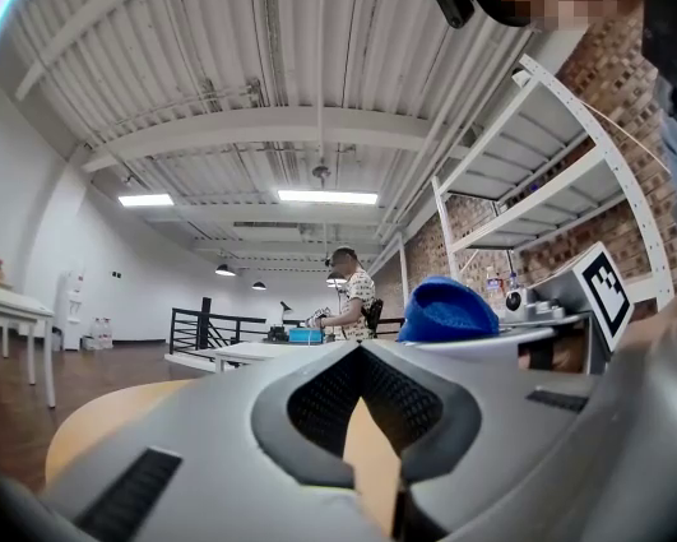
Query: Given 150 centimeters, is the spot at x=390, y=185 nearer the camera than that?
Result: no
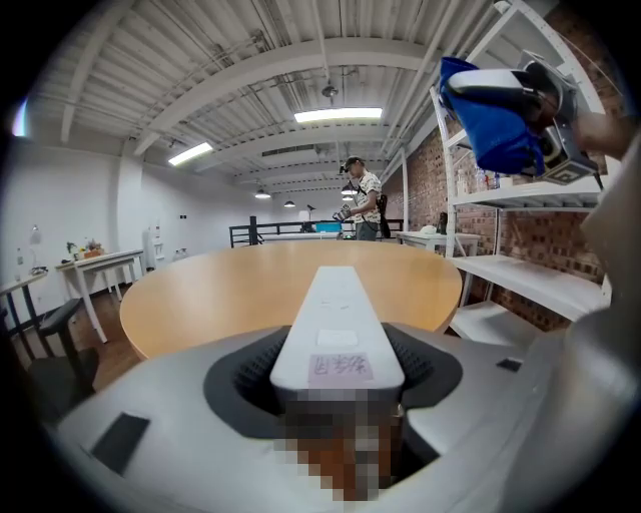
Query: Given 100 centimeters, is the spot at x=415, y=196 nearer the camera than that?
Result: no
